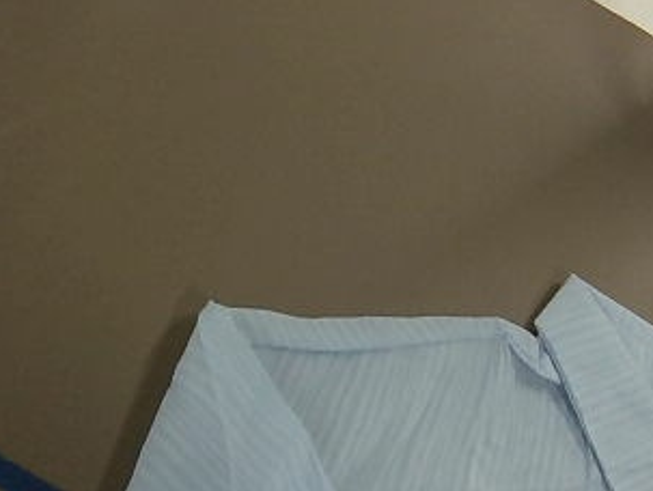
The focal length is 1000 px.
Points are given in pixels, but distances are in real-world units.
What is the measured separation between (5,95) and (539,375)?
264 mm

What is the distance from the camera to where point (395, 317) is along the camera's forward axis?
44.1 centimetres

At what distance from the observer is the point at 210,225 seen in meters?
0.420

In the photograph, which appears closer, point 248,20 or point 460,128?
point 248,20

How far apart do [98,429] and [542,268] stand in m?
0.235

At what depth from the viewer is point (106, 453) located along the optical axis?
1.188ft

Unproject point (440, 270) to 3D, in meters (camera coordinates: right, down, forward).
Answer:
(0.053, 0.012, 0.464)

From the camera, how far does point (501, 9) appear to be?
55.5cm

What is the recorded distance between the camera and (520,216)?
19.66 inches

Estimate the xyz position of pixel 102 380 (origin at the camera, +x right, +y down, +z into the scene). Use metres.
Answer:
(-0.084, 0.050, 0.373)

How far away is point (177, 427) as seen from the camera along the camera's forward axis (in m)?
0.377

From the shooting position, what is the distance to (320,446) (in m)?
0.399

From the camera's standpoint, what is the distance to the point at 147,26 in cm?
44.8

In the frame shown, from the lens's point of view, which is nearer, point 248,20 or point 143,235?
point 143,235

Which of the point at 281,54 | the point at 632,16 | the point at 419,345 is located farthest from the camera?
the point at 632,16

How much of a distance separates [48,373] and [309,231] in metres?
0.132

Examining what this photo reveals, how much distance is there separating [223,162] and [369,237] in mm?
74

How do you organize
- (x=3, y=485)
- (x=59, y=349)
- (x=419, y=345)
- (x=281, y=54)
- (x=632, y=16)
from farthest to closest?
1. (x=632, y=16)
2. (x=281, y=54)
3. (x=419, y=345)
4. (x=59, y=349)
5. (x=3, y=485)

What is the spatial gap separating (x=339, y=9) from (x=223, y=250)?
15.4 cm

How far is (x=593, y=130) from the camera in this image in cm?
54.7

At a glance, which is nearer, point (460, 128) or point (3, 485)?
point (3, 485)

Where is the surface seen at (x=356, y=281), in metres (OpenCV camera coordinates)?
(0.013, 0.016, 0.441)

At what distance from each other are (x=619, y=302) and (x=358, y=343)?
0.508ft
